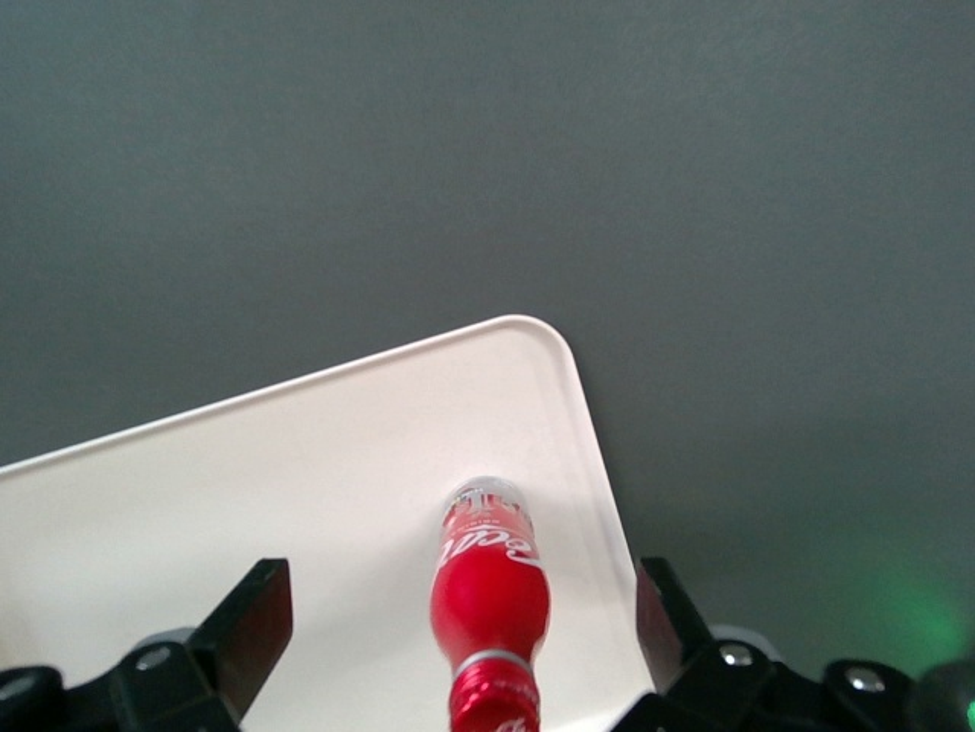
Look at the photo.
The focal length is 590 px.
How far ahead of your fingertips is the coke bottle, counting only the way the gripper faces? Approximately 4.8 cm.
